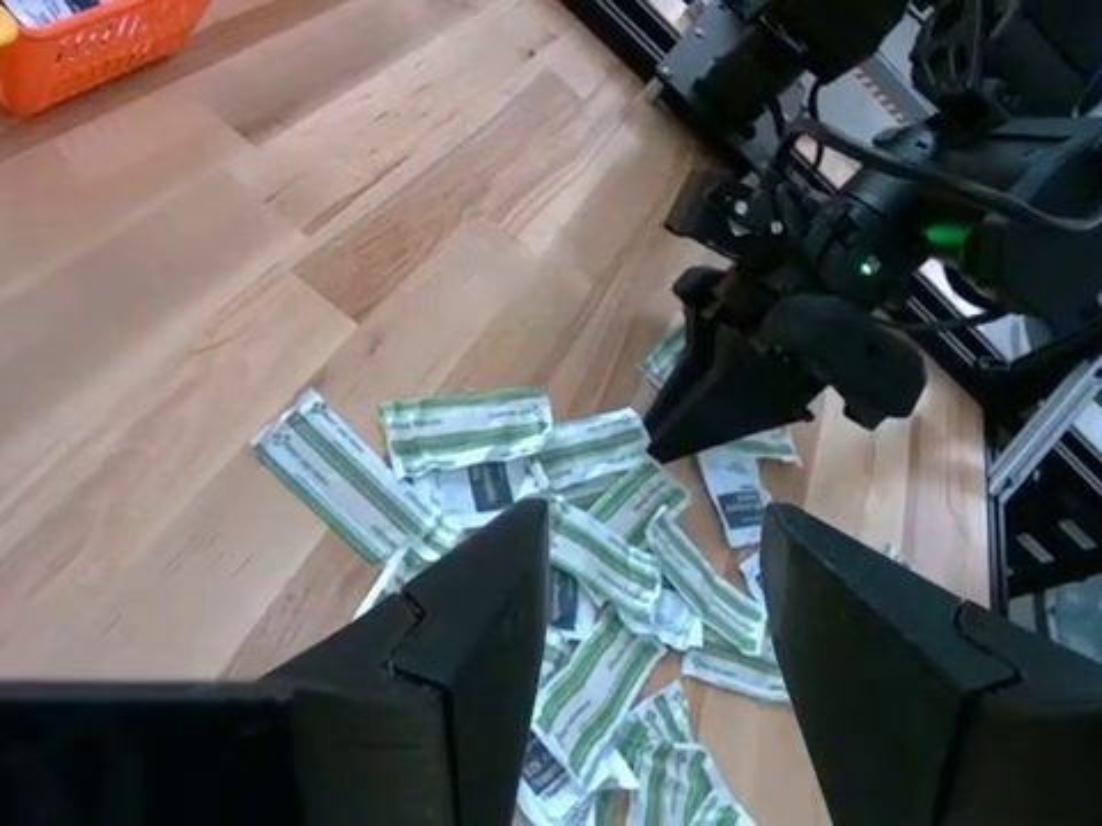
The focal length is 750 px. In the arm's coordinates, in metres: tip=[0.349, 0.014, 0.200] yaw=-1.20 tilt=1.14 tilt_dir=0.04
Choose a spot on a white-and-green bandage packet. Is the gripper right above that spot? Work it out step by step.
White-and-green bandage packet: pixel (733, 616)
Going straight down, the gripper lands at: (267, 799)
Offset right in the image: about 0.202 m
Offset up in the image: about 0.109 m
Image right, in the arm's axes = (cos(yaw), sin(yaw)) = (cos(-1.20), sin(-1.20)) = (0.362, -0.932)
Image up, in the arm's axes = (-sin(yaw), cos(yaw)) = (0.932, 0.362)
Move = offset right * image right + offset up * image up = 0.202 * (0.362, -0.932) + 0.109 * (0.932, 0.362) = (0.175, -0.149) m
Goal = tip + move = (0.349, 0.014) + (0.175, -0.149) = (0.524, -0.135) m
Length of the move = sqrt(0.175^2 + (-0.149)^2) = 0.230 m
Lined up (within 0.02 m)? 0.230 >= 0.02, so no
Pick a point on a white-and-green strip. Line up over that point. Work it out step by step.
White-and-green strip: pixel (595, 448)
Going straight down, the gripper lands at: (267, 799)
Offset right in the image: about 0.112 m
Offset up in the image: about 0.175 m
Image right, in the arm's axes = (cos(yaw), sin(yaw)) = (cos(-1.20), sin(-1.20)) = (0.362, -0.932)
Image up, in the arm's axes = (-sin(yaw), cos(yaw)) = (0.932, 0.362)
Move = offset right * image right + offset up * image up = 0.112 * (0.362, -0.932) + 0.175 * (0.932, 0.362) = (0.204, -0.041) m
Goal = tip + move = (0.349, 0.014) + (0.204, -0.041) = (0.553, -0.027) m
Length of the move = sqrt(0.204^2 + (-0.041)^2) = 0.208 m
Already lined up (within 0.02 m)? 0.208 >= 0.02, so no
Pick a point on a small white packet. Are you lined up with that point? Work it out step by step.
Small white packet: pixel (446, 432)
Going straight down, the gripper lands at: (267, 799)
Offset right in the image: about 0.034 m
Offset up in the image: about 0.153 m
Image right, in the arm's axes = (cos(yaw), sin(yaw)) = (cos(-1.20), sin(-1.20)) = (0.362, -0.932)
Image up, in the arm's axes = (-sin(yaw), cos(yaw)) = (0.932, 0.362)
Move = offset right * image right + offset up * image up = 0.034 * (0.362, -0.932) + 0.153 * (0.932, 0.362) = (0.155, 0.024) m
Goal = tip + move = (0.349, 0.014) + (0.155, 0.024) = (0.504, 0.038) m
Length of the move = sqrt(0.155^2 + 0.024^2) = 0.157 m
Lined up (within 0.02 m)? 0.157 >= 0.02, so no
